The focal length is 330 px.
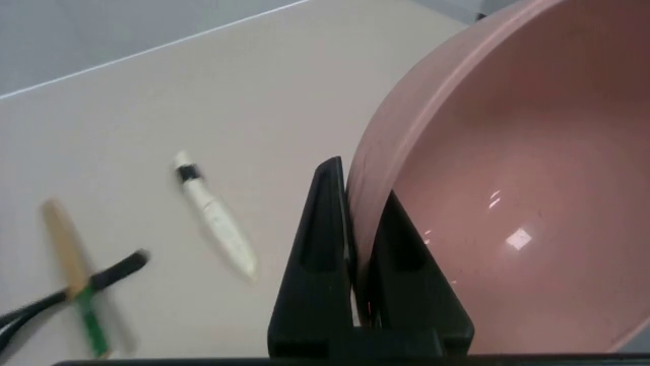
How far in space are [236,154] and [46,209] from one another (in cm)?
21.3

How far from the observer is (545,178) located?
5.83 inches

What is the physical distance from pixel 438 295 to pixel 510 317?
0.102m

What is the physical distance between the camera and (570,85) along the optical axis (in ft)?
0.405

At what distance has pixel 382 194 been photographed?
0.079m

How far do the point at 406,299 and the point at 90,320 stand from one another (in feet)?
0.969

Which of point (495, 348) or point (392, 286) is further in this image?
point (495, 348)

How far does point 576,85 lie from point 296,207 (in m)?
0.286

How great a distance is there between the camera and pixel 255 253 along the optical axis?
0.333 meters

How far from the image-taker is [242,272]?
1.041 ft

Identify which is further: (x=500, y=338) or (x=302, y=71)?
(x=302, y=71)

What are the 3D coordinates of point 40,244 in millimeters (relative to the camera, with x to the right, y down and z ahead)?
(-285, 59, 334)

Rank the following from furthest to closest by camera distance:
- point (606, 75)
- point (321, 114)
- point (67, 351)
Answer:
point (321, 114) → point (67, 351) → point (606, 75)

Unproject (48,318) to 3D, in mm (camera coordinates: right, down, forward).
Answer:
(-237, 115, 285)

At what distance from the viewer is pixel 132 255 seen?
0.320m

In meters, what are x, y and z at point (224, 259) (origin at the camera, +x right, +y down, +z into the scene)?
(-0.096, 0.072, 0.327)

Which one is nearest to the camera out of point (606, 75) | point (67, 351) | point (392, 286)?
point (392, 286)

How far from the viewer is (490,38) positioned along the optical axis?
0.245ft

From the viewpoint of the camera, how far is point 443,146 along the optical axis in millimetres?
133

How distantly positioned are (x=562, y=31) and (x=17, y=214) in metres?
0.486

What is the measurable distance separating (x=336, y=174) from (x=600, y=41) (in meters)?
0.096

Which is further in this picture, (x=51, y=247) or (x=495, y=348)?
(x=51, y=247)

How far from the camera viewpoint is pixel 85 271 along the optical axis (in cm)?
31.5
